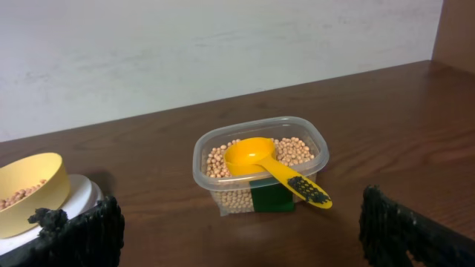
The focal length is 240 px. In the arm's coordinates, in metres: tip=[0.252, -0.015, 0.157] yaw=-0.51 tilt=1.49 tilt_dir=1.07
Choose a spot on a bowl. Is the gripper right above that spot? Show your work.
Bowl: at (40, 167)
Going straight down, the gripper lands: below the image
Offset right in the image ≈ -0.300 m
Offset up in the image ≈ 0.209 m
Image right, in the arm's axes = (cos(yaw), sin(yaw)) = (cos(-0.51), sin(-0.51)) = (0.873, -0.488)
Image up, in the arm's axes = (-sin(yaw), cos(yaw)) = (0.488, 0.873)
Move = offset right * image right + offset up * image up = -0.300 * (0.873, -0.488) + 0.209 * (0.488, 0.873) = (-0.160, 0.329) m
Target = tip + move = (0.252, -0.015) + (-0.160, 0.329) = (0.092, 0.314) m
Distance to move = sqrt((-0.160)^2 + 0.329^2) = 0.366 m
Lined up (within 0.02 m)? 0.366 >= 0.02, so no
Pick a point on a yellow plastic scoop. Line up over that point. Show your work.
Yellow plastic scoop: at (249, 156)
Going straight down, the gripper lands: below the image
Offset right in the image ≈ 0.000 m
Offset up in the image ≈ 0.196 m
Image right, in the arm's axes = (cos(yaw), sin(yaw)) = (cos(-0.51), sin(-0.51)) = (0.873, -0.488)
Image up, in the arm's axes = (-sin(yaw), cos(yaw)) = (0.488, 0.873)
Move = offset right * image right + offset up * image up = 0.000 * (0.873, -0.488) + 0.196 * (0.488, 0.873) = (0.096, 0.171) m
Target = tip + move = (0.252, -0.015) + (0.096, 0.171) = (0.348, 0.156) m
Distance to move = sqrt(0.096^2 + 0.171^2) = 0.196 m
Lined up already (within 0.02 m)? 0.196 >= 0.02, so no
